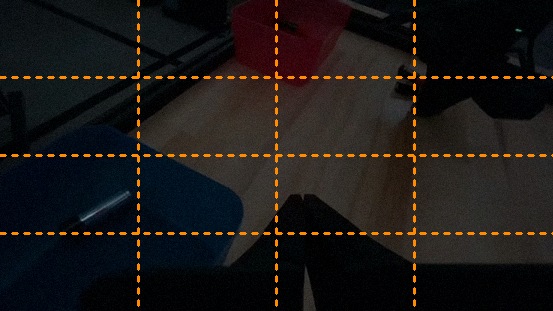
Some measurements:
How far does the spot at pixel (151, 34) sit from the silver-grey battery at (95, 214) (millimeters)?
2223mm.
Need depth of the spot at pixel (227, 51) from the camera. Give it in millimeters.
389mm.
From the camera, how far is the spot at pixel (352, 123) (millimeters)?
347mm.
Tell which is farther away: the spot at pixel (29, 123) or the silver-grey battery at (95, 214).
The spot at pixel (29, 123).
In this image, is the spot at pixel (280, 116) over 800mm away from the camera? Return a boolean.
False
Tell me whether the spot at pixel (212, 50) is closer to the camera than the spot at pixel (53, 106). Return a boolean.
True
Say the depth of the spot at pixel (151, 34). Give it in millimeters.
2045mm.
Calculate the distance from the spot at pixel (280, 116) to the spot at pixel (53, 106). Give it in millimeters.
1642mm.
